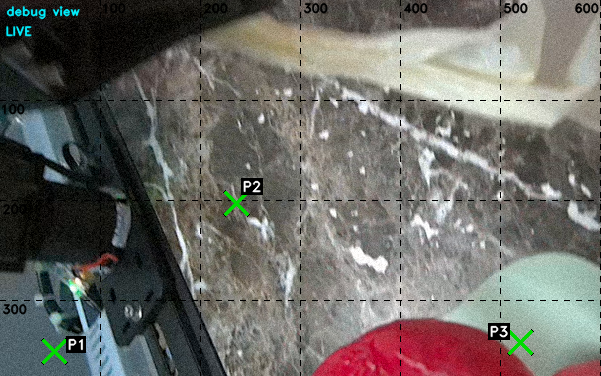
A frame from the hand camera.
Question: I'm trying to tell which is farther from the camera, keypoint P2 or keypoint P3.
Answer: The more distant is keypoint P2.

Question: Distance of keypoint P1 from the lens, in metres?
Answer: I'd say 0.532 metres.

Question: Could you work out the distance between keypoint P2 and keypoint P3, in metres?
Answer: Looks like 0.264 metres.

